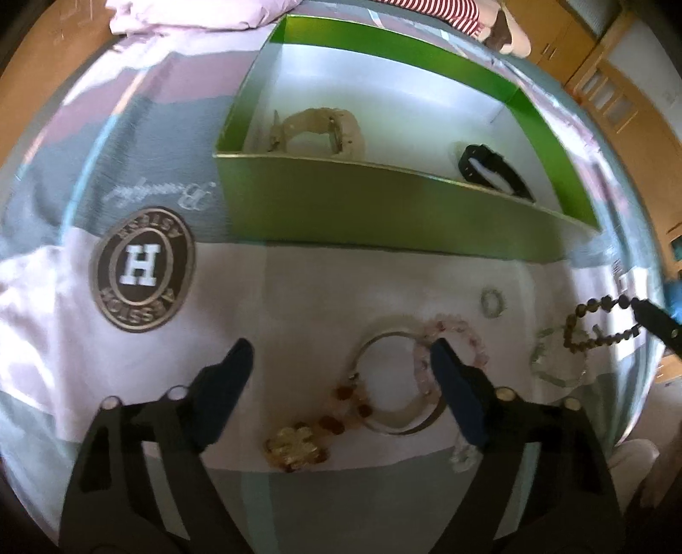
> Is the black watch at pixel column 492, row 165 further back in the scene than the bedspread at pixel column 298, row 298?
yes
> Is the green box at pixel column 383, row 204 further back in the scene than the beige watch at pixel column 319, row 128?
no
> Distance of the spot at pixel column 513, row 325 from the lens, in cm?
16.8 cm
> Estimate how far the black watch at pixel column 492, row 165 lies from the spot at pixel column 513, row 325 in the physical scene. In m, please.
0.156 m
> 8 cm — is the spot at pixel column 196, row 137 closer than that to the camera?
no
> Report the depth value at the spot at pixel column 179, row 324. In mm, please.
124 mm
